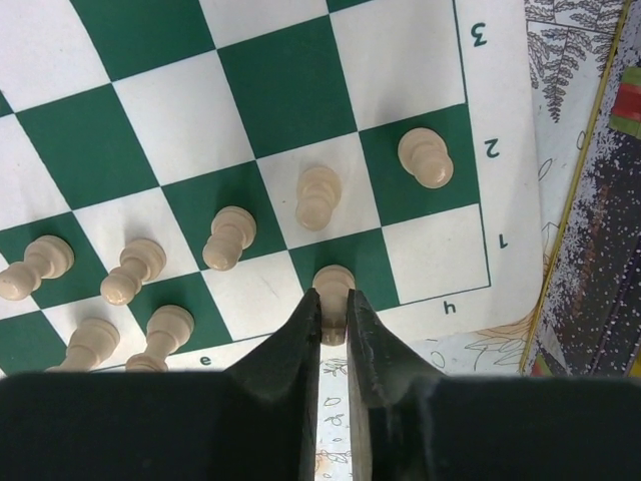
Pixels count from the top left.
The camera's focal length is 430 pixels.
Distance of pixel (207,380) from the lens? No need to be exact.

4 centimeters

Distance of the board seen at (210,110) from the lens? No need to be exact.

15 centimeters

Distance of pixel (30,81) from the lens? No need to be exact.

14 centimeters

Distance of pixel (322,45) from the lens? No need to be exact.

14 centimeters

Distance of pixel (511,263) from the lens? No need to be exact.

17 centimeters

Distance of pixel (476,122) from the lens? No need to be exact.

14 centimeters

